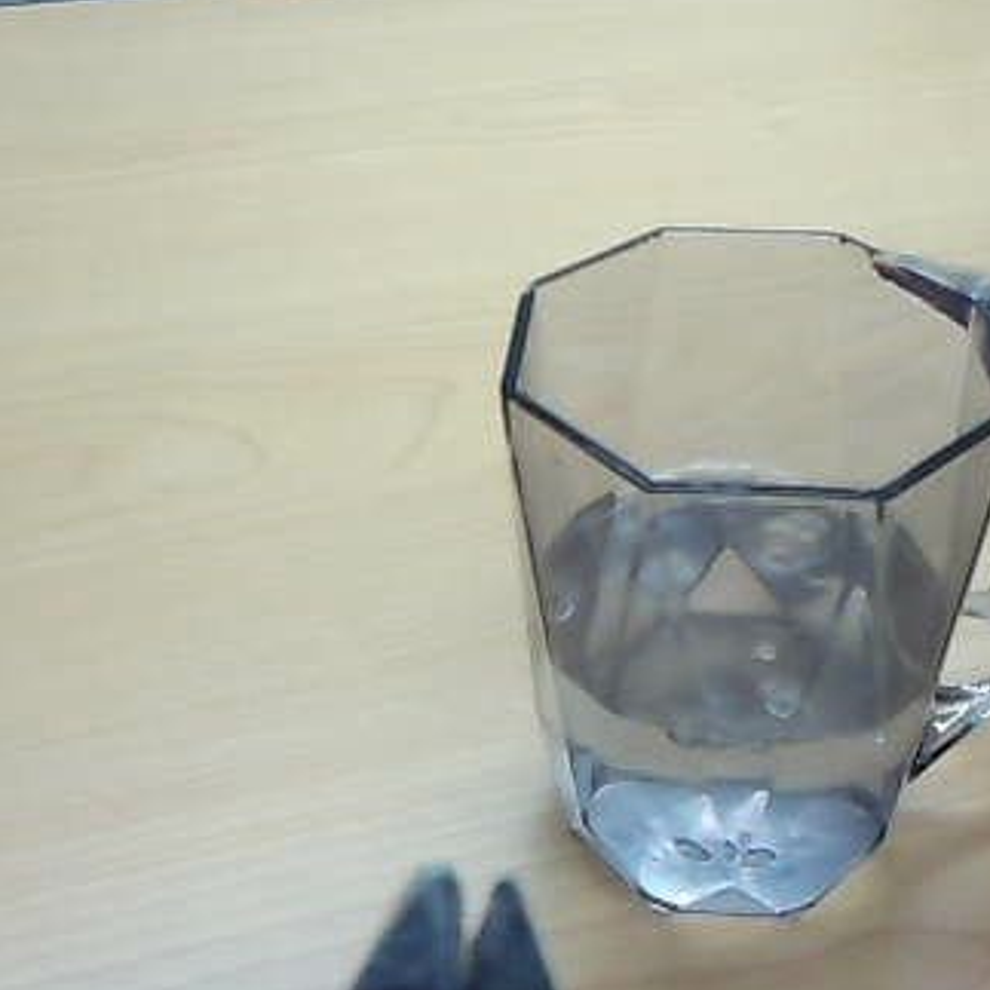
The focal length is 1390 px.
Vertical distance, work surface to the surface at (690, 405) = 2.8 in
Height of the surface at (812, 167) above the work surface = 0.0 in
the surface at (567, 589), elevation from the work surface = 2.8 in
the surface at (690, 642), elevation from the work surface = 2.7 in
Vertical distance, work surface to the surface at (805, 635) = 2.8 in
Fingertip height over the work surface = 5.2 in
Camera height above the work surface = 8.5 in
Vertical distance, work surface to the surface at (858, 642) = 2.7 in
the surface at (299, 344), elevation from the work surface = 0.0 in
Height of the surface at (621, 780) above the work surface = 1.3 in
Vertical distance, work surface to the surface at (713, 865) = 0.6 in
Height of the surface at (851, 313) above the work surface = 3.6 in
